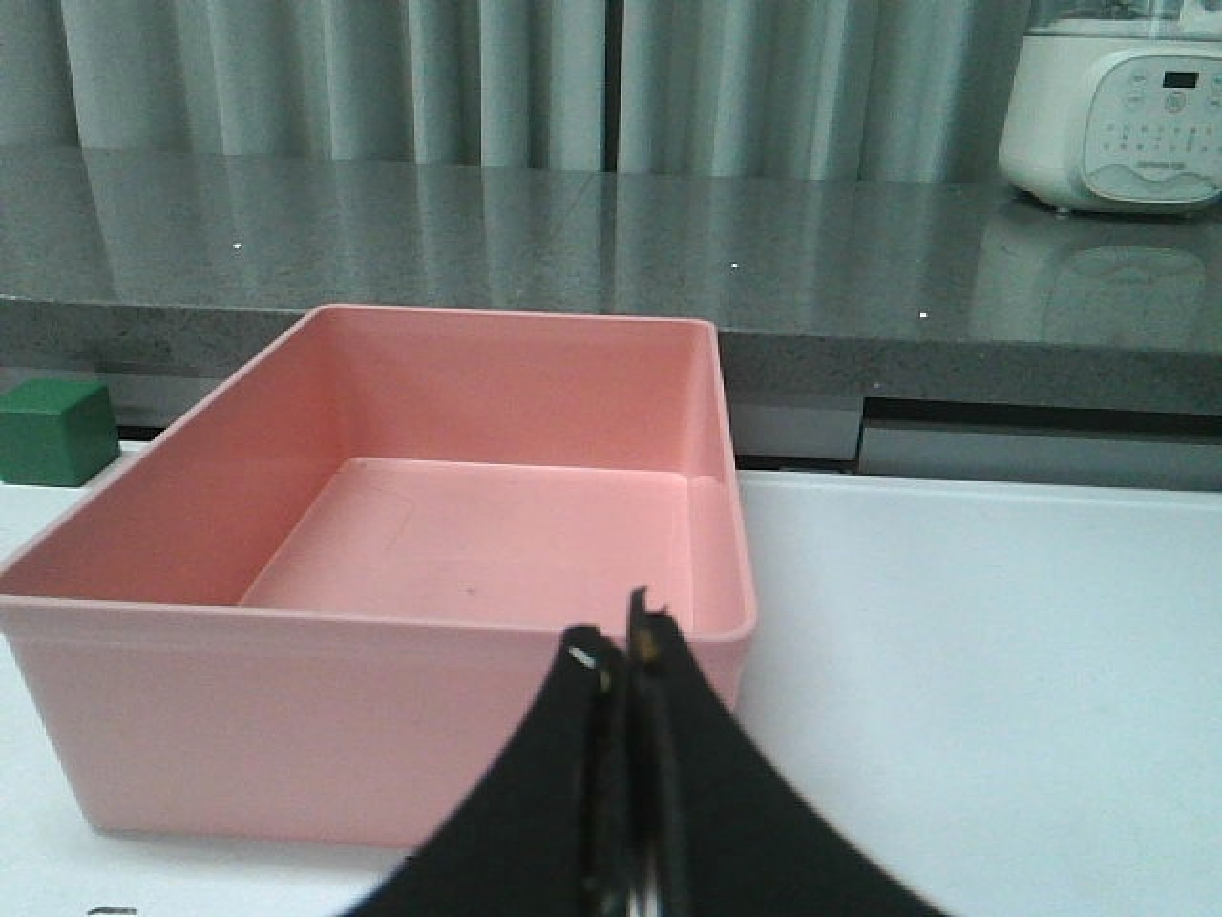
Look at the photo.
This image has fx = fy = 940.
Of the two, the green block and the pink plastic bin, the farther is the green block.
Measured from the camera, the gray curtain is 114.5 centimeters away.
